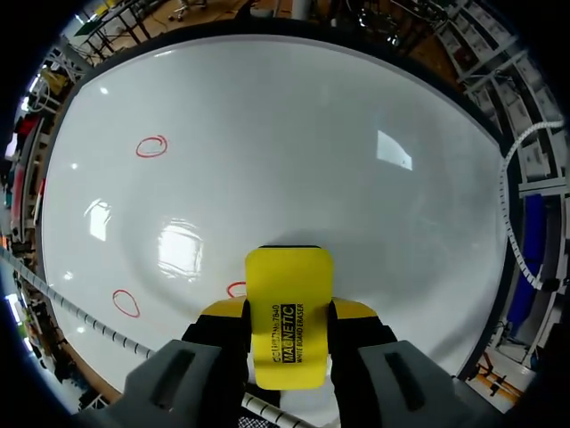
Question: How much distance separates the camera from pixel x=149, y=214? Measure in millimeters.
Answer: I'd say 127mm.

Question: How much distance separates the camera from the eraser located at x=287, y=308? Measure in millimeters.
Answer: I'd say 88mm.

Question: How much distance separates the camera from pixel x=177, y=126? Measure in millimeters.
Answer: I'd say 130mm.

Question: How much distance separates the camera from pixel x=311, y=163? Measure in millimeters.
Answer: I'd say 134mm.

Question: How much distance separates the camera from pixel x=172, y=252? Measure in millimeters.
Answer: I'd say 127mm.

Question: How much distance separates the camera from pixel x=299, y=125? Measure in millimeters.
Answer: I'd say 134mm.

